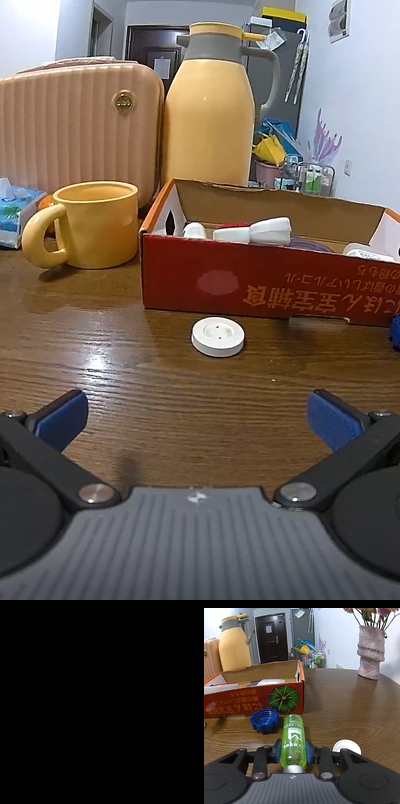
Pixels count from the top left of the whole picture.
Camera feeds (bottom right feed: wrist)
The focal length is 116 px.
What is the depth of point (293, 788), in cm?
4.7
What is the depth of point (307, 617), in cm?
202.9
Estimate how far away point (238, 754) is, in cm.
7.7
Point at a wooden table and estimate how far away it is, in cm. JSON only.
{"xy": [355, 714], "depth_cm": 22.4}
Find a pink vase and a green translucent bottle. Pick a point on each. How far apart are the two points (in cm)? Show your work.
Pink vase: at (370, 652), depth ≈ 33.7 cm
Green translucent bottle: at (293, 740), depth ≈ 12.6 cm
Offset in the image plane ≈ 41.8 cm
Depth offset = 33.7 − 12.6 = 21.1 cm
Total distance = √(offset in the image plane² + depth offset²) = √(41.8² + 21.1²) = 46.8 cm
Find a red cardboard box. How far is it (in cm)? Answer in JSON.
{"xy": [243, 705], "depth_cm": 22.0}
